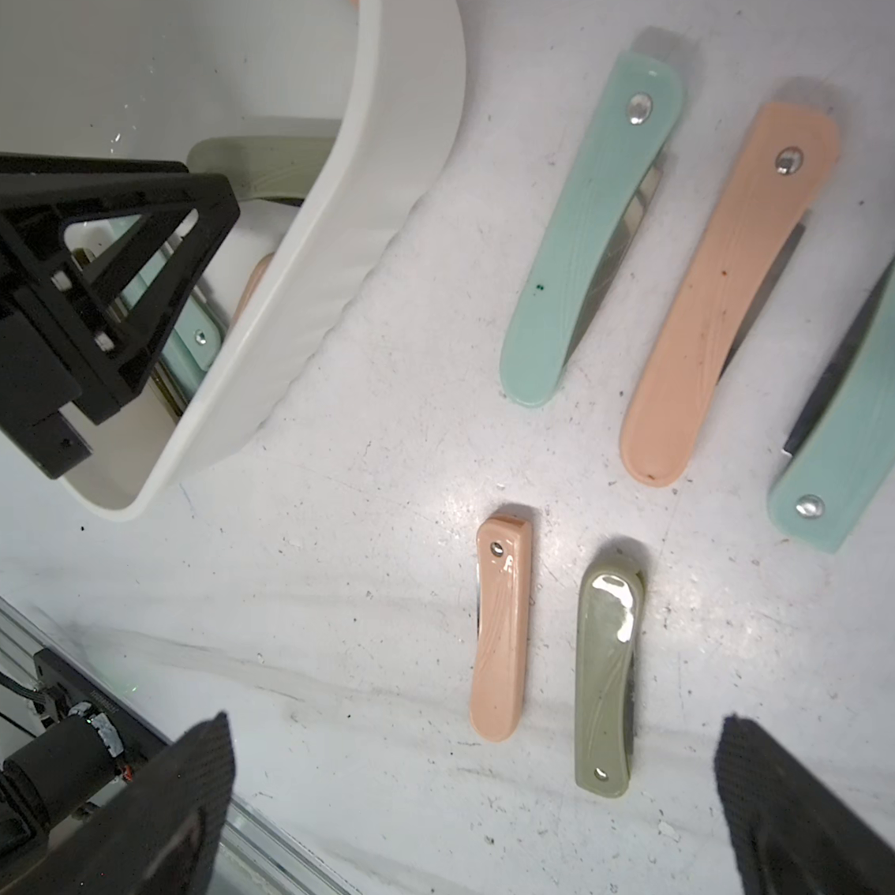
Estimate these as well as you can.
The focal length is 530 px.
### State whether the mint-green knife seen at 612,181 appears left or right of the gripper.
Right.

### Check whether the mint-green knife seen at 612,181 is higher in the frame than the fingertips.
Yes.

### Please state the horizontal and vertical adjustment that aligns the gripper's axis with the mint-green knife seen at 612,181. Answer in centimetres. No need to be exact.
Right by 4 centimetres, up by 8 centimetres.

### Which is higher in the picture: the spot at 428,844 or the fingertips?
The fingertips.

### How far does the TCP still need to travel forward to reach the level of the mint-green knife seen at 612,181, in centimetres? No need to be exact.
10 centimetres.

